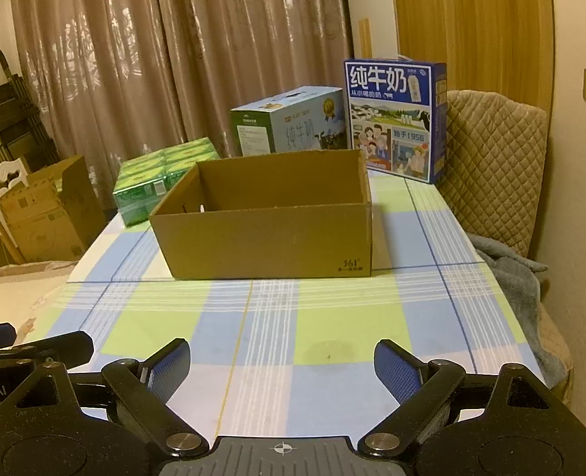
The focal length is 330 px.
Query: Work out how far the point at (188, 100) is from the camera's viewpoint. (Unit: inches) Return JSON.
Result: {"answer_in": 59.1}
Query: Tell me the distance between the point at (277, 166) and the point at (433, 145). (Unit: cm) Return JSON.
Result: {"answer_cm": 34.6}
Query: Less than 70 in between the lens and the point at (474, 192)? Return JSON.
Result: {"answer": true}
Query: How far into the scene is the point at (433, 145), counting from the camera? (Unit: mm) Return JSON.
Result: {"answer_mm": 680}
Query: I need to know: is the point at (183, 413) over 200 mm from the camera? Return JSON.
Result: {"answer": true}
